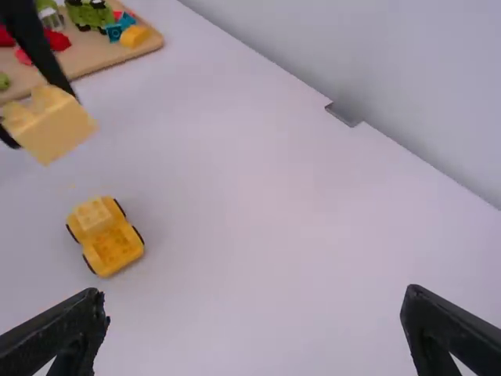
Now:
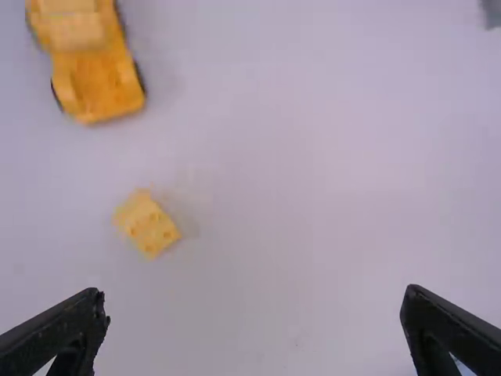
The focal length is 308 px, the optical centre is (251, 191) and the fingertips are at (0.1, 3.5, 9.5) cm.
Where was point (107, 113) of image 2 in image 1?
[119, 262]
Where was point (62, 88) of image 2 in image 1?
[89, 256]
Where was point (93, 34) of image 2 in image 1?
[105, 216]
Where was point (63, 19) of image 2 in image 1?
[87, 215]
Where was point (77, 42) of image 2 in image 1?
[95, 224]
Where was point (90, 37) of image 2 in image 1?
[103, 219]
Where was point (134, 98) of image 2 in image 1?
[136, 247]
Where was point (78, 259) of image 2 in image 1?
out of view
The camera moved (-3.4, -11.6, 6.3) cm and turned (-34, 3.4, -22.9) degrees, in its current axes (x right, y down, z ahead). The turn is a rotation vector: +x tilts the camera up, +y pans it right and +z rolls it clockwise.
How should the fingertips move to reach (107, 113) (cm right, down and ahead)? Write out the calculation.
Match in image 1: (119, 262)
Lens distortion: small
Without the rotation = (119, 262) rotated by (34, -3.4, 22.9) degrees = (103, 5)
Shift in y = 5 - 113 = -108 px
Pixels from centre = 5 - 191 = -186 px
Depth = (focal length · move down - pixels from centre · move ahead) / shift = (308 · (-11.6) - (-186) · 6.3) / (-108) = (-3572.8 - (-1171.8)) / (-108) = -2401 / (-108) = 22.2 cm
Right of the camera = (x - centre x) · depth / focal length = (107 - 251) · 22.2 / 308 = -10.4 cm
Down from the camera = (y - centre y) · depth / focal length = (113 - 191) · 22.2 / 308 = -5.6 cm
Offset = (right, down, depth) - fingertips = (-10.4, -5.6, 22.2) - (0.1, 3.5, 9.5) = (-10.5, -9.1, 12.7) cm
Would closing now pinch that exact spot? no
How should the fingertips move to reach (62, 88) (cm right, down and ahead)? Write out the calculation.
Match in image 1: (89, 256)
Lens distortion: small
Without the rotation = (89, 256) rotated by (34, -3.4, 22.9) degrees = (68, -18)
Shift in y = -18 - 88 = -106 px
Pixels from centre = -18 - 191 = -209 px
Depth = (focal length · move down - pixels from centre · move ahead) / shift = (308 · (-11.6) - (-209) · 6.3) / (-106) = (-3572.8 - (-1316.7)) / (-106) = -2256.1 / (-106) = 21.3 cm
Right of the camera ≈ -13.3 cm
Down from the camera ≈ -7.2 cm
Offset = (right, down, depth) - fingertips = (-13.3, -7.2, 21.3) - (0.1, 3.5, 9.5) = (-13.4, -10.7, 11.8) cm
Would closing now pinch that exact spot? no
